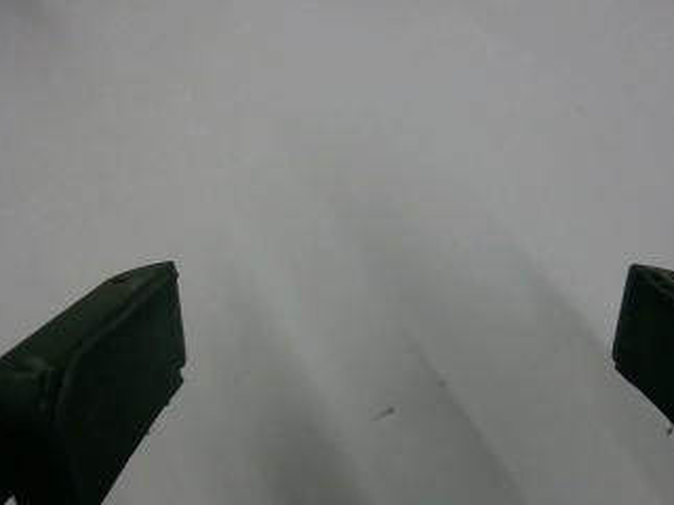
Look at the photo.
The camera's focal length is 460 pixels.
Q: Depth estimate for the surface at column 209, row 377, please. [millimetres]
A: In camera coordinates, the surface at column 209, row 377 has a depth of 135 millimetres.
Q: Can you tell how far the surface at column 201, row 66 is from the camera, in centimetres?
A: The surface at column 201, row 66 has a depth from the camera of 19.2 centimetres.
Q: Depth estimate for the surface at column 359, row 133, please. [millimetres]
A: Relative to the camera, the surface at column 359, row 133 sits at a depth of 178 millimetres.
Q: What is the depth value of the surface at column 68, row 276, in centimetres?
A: Measured from the camera, the surface at column 68, row 276 is 14.8 centimetres away.
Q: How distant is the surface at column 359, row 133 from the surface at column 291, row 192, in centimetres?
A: The distance separating the surface at column 291, row 192 and the surface at column 359, row 133 is roughly 3.8 centimetres.
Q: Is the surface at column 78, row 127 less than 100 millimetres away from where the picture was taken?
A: No
